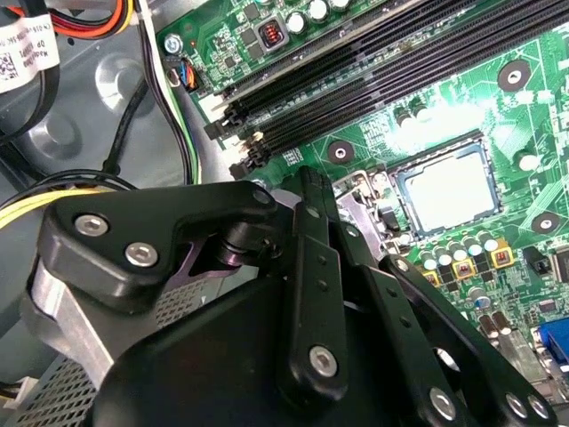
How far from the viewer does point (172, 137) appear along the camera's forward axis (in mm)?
179

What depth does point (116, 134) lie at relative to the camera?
0.583 ft

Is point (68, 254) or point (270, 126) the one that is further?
point (270, 126)

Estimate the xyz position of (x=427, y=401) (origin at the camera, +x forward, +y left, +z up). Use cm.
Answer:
(6.5, -2.7, -3.5)

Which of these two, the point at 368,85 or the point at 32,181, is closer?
the point at 368,85

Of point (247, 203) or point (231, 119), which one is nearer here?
point (247, 203)

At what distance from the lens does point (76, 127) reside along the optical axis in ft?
0.599

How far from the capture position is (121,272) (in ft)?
0.217

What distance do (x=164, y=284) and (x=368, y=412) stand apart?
0.047 meters

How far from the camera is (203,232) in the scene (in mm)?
98

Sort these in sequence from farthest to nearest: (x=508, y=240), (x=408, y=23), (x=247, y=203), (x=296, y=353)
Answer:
(x=508, y=240) → (x=408, y=23) → (x=247, y=203) → (x=296, y=353)

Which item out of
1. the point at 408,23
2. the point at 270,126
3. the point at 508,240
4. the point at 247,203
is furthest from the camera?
the point at 508,240

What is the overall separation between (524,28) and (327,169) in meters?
0.092

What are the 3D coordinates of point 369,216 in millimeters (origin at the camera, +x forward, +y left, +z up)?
(173, -42, -3)

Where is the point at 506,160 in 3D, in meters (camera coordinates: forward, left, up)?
(0.157, -0.100, 0.023)

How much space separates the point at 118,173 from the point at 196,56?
3.18 inches

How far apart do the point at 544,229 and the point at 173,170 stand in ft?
0.624

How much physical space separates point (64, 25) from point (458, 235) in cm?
18.7

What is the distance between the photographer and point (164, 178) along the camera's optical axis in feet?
0.626

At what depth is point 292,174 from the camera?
6.69 inches

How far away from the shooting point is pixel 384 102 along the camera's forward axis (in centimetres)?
14.6

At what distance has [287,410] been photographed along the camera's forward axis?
0.197 feet

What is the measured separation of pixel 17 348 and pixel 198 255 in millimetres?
113
